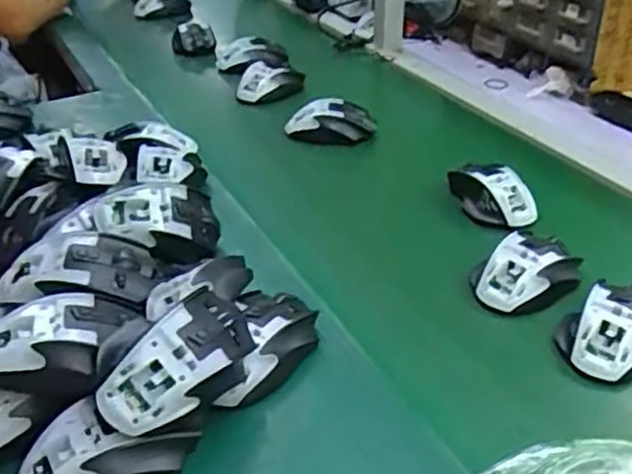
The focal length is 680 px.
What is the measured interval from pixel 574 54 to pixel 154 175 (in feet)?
2.052

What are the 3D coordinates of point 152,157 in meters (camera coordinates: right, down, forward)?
(-0.174, -0.085, 0.731)

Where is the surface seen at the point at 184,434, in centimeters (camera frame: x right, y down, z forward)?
(-8.7, 13.2, 45.8)

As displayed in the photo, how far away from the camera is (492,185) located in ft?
2.340

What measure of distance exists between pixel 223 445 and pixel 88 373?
10.4cm

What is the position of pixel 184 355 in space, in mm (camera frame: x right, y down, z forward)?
(-86, 78, 451)

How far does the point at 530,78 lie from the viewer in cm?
101.8

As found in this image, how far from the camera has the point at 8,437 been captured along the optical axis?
0.468 meters

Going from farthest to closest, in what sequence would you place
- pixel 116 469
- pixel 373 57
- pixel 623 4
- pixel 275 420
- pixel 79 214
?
pixel 373 57 → pixel 623 4 → pixel 79 214 → pixel 275 420 → pixel 116 469

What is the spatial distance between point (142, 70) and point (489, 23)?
64.1 cm

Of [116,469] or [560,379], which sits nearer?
[116,469]

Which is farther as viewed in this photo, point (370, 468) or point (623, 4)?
point (623, 4)

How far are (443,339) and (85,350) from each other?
30.3cm

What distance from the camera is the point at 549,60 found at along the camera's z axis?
1.004 m

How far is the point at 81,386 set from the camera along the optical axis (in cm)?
46.4

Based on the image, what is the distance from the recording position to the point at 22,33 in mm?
1512

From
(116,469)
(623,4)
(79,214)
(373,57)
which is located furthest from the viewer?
(373,57)

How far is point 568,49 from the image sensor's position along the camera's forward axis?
968mm

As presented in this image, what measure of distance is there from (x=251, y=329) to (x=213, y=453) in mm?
96

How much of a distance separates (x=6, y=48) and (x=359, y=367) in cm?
136.1

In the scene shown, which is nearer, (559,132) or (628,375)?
(628,375)

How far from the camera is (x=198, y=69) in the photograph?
1.190m

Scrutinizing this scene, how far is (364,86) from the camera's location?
1220 mm
